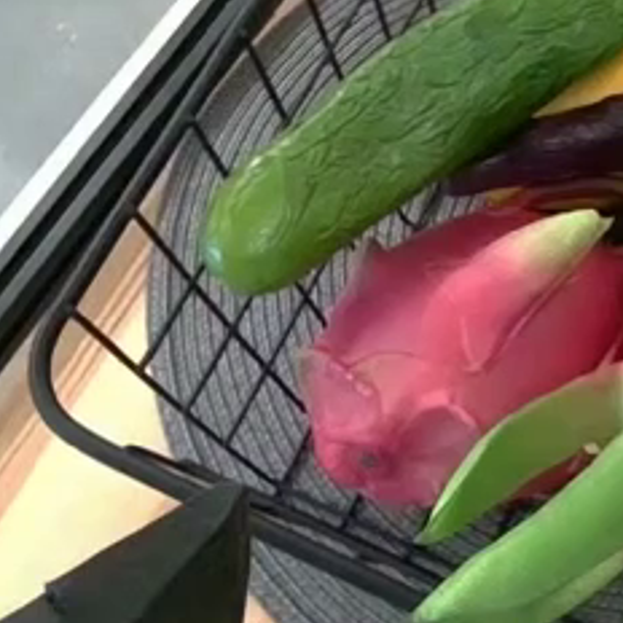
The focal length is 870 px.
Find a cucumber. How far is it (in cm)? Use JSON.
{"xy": [482, 63], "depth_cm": 23.7}
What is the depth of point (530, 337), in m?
0.23
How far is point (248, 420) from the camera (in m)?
0.32
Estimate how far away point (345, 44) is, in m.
0.37
